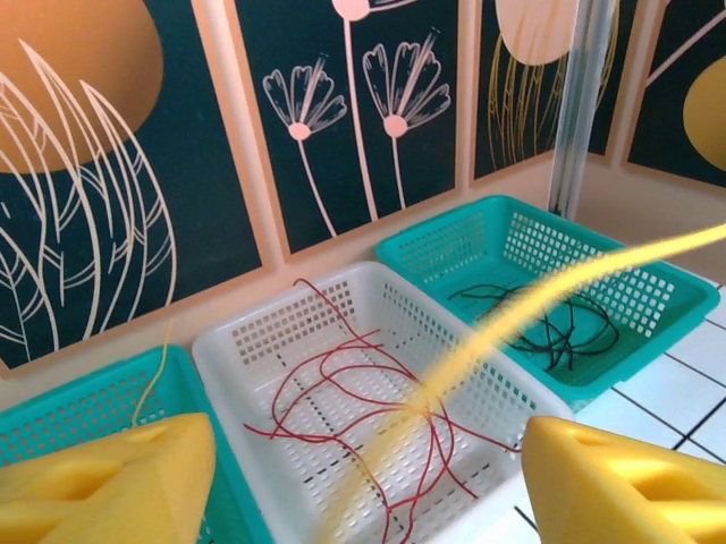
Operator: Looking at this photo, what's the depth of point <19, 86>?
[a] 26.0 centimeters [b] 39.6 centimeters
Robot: b
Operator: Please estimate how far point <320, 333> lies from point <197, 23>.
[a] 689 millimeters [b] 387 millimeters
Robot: b
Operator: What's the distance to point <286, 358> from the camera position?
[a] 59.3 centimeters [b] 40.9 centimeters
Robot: a
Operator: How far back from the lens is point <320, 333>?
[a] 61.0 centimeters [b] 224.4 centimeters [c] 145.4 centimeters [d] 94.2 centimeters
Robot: a
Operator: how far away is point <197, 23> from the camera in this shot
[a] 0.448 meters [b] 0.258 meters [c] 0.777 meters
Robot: a
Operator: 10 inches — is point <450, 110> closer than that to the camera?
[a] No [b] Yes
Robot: a
